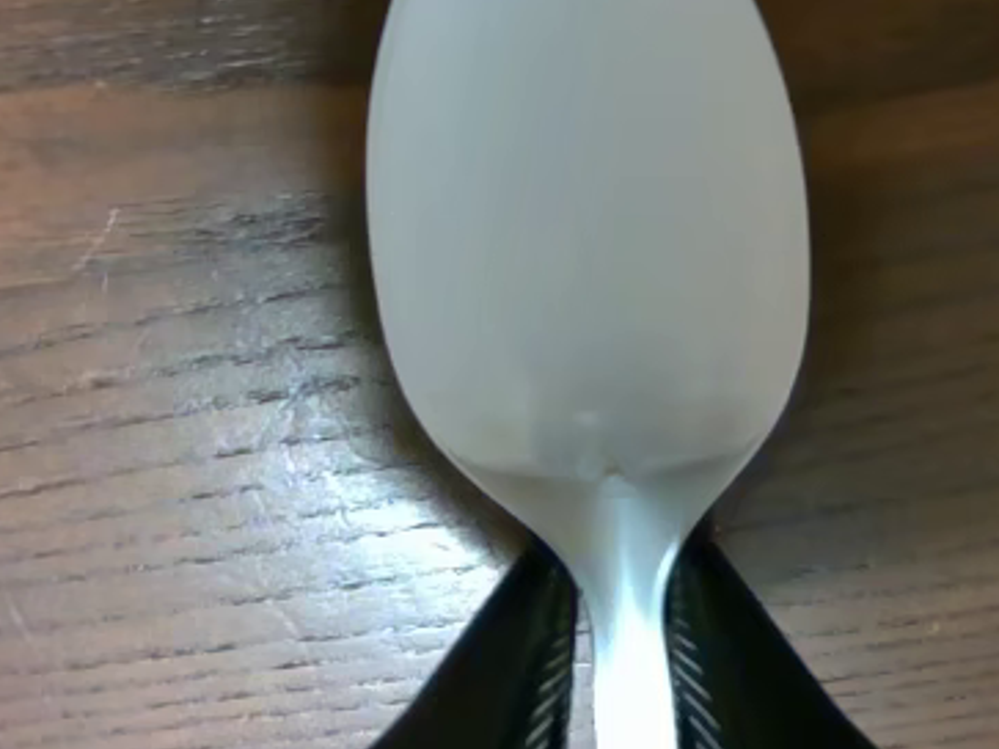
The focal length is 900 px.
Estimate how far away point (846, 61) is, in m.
0.072
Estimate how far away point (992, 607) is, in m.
0.095
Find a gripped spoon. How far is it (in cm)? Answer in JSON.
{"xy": [590, 152], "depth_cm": 7.2}
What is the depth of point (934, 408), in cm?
8.5
